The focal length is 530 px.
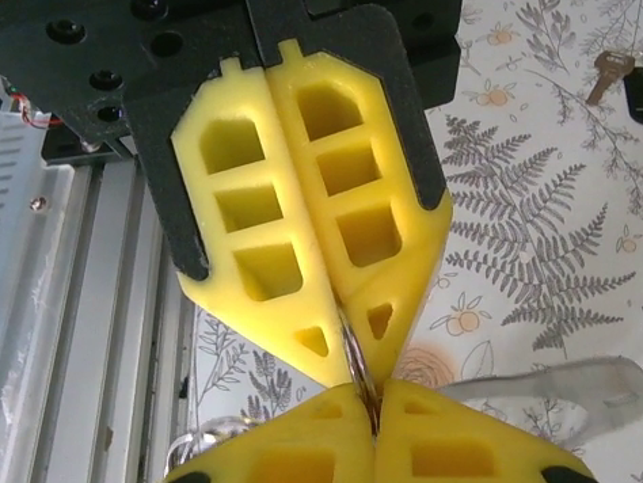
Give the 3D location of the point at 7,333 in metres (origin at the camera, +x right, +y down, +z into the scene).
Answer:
(-0.172, 0.050, 0.309)

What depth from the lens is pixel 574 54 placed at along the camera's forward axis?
1.128 ft

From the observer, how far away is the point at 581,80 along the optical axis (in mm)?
333

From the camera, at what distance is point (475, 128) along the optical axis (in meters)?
0.328

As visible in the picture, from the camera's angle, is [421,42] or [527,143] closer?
[421,42]

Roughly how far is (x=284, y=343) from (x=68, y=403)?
0.236m

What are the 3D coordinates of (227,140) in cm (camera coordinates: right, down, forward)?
(-1.7, -1.9, 9.9)

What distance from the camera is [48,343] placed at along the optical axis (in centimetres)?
30.2

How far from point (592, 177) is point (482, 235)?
78 mm

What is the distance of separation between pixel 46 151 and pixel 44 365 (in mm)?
142

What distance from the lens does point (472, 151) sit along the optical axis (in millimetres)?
320

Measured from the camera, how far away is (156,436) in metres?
0.277

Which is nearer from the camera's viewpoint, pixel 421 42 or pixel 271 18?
pixel 271 18

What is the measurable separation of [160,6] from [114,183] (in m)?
0.268

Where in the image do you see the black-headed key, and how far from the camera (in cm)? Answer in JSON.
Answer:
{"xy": [628, 90], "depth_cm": 32.2}

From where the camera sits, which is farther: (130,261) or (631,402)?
(130,261)

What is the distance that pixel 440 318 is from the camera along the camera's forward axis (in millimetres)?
276

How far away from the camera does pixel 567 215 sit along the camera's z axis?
0.291m
